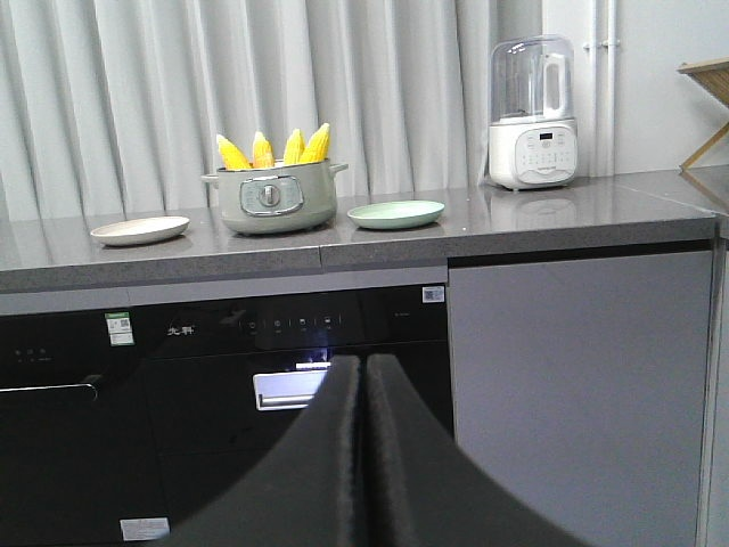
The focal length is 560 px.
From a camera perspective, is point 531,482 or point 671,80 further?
point 671,80

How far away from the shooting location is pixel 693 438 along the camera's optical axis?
3.630ft

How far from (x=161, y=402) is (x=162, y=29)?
1.014 metres

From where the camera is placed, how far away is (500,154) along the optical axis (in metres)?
1.460

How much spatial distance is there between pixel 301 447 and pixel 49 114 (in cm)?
181.8

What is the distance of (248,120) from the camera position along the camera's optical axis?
1.617 metres

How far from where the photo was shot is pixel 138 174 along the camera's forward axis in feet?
5.648

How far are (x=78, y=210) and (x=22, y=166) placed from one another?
0.191 meters

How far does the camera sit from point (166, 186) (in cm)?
173.0

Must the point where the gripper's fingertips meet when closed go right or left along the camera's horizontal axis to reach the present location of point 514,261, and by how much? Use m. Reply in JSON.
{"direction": "right", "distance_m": 0.269}

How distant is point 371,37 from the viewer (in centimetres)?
156.0

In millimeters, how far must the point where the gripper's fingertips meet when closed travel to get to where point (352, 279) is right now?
933

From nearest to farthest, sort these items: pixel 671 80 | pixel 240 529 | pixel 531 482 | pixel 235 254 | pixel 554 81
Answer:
pixel 240 529
pixel 235 254
pixel 531 482
pixel 554 81
pixel 671 80

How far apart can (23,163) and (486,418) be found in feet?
4.853

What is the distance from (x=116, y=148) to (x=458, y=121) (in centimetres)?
102.0

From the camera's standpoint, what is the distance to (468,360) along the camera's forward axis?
1079 mm

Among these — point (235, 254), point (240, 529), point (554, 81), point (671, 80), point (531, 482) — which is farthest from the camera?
point (671, 80)

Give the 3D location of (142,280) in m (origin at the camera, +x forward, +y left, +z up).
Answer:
(1.066, 0.418, -0.047)

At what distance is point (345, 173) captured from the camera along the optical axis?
1.646 meters

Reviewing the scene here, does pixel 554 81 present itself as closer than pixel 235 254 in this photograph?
No

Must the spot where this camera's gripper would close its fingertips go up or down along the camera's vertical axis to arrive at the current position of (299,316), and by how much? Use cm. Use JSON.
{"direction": "down", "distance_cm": 8.5}

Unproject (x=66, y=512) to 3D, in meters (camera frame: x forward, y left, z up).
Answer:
(1.202, 0.632, -0.543)

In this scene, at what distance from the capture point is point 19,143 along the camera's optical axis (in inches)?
64.71

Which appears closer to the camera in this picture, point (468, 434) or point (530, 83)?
point (468, 434)

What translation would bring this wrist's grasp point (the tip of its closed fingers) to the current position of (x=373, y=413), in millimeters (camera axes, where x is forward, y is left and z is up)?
(-19, -1, 2)

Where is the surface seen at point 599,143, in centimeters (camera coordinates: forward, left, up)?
(158.5, -65.2, 31.4)

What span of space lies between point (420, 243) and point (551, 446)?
0.491 metres
